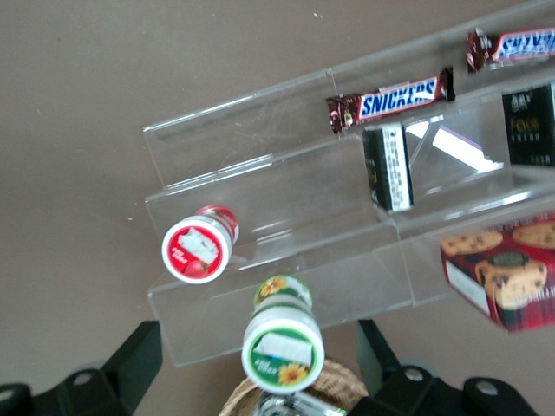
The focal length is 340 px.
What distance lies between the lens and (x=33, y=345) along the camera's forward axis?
0.48 metres

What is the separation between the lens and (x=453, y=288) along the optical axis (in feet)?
0.91

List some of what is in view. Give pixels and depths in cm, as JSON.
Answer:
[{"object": "green gum", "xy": [283, 346], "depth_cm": 21.5}]

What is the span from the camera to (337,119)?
15.03 inches

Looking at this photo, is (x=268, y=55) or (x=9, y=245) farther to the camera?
(x=9, y=245)

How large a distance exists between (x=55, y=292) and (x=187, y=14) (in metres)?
0.41

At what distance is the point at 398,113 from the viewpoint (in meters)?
0.38

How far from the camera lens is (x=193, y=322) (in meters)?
0.30

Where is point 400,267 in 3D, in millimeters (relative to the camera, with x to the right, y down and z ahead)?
(105, 52, 295)

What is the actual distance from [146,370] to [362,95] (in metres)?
0.34

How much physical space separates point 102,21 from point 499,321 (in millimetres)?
507

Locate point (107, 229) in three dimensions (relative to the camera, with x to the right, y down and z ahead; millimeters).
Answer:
(-235, 28, 447)

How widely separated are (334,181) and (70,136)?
0.34m

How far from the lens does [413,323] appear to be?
1.534 feet

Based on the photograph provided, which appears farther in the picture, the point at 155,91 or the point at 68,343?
the point at 68,343

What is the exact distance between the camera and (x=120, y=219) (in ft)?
1.46

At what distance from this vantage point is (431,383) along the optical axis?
0.301ft

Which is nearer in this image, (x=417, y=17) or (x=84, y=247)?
(x=417, y=17)
